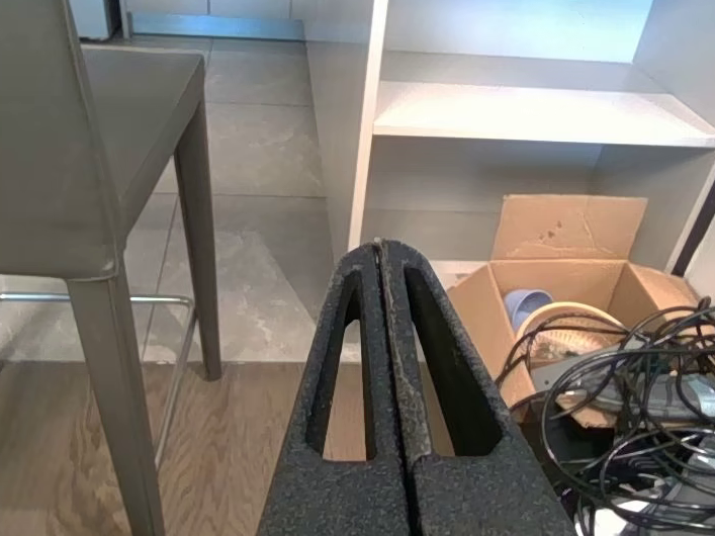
**Q: distance between the shelves at column 538, row 108 and the surface at column 187, row 6?**
1.88 m

**Farther one, the shelves at column 538, row 108 or the surface at column 186, row 297?**
the surface at column 186, row 297

**Please report the distance between the lens and the surface at column 594, row 171.**
1.42 m

